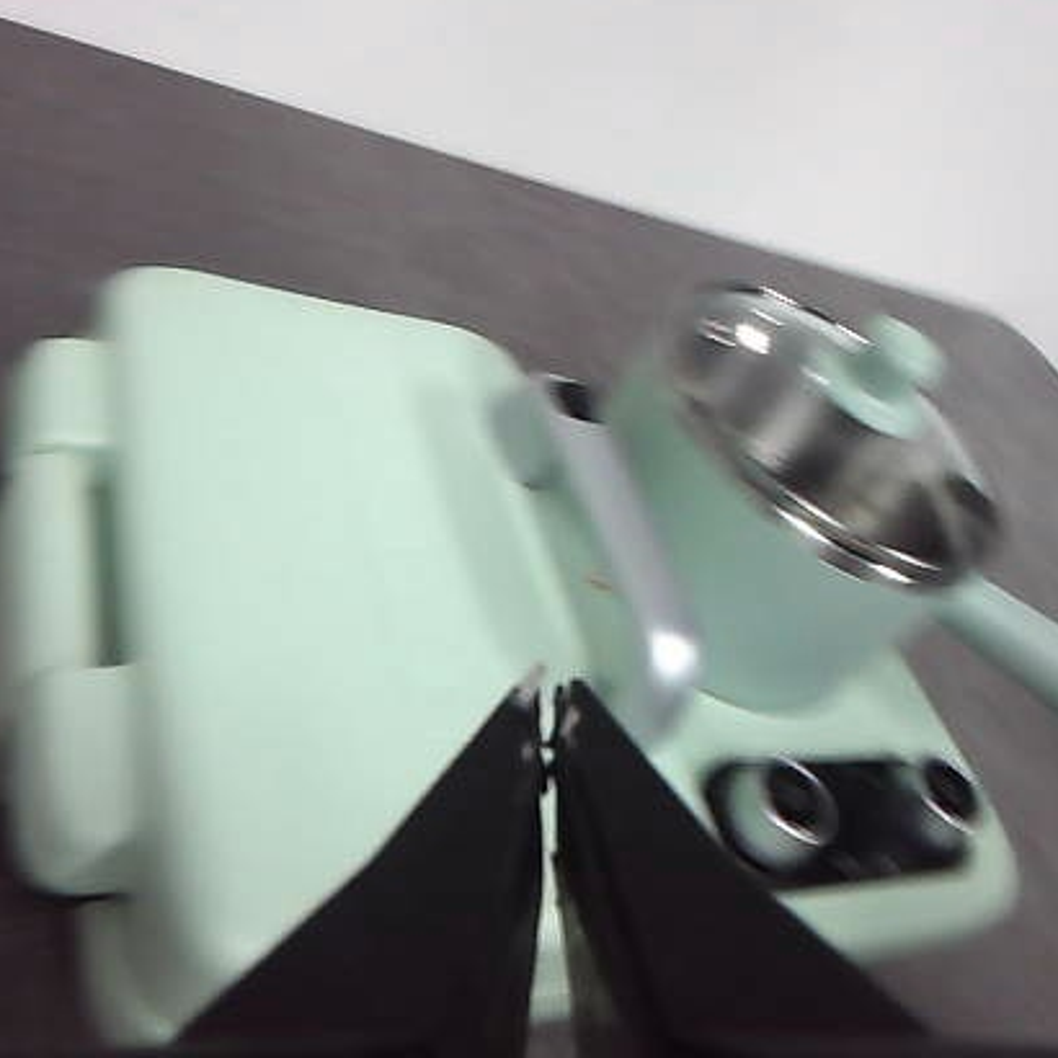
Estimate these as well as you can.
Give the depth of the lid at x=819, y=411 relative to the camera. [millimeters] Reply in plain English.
The z-distance from the camera to the lid at x=819, y=411 is 440 millimeters.
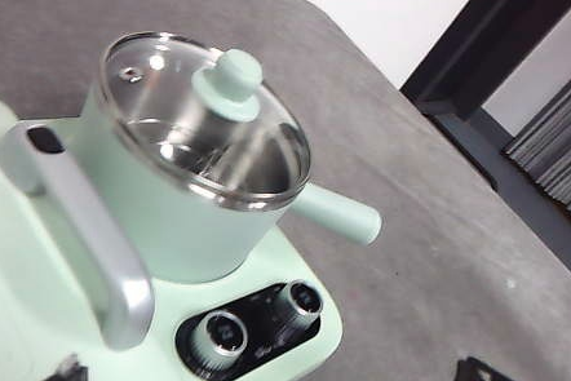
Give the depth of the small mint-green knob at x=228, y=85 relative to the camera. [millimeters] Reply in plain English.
The z-distance from the camera to the small mint-green knob at x=228, y=85 is 374 millimeters.
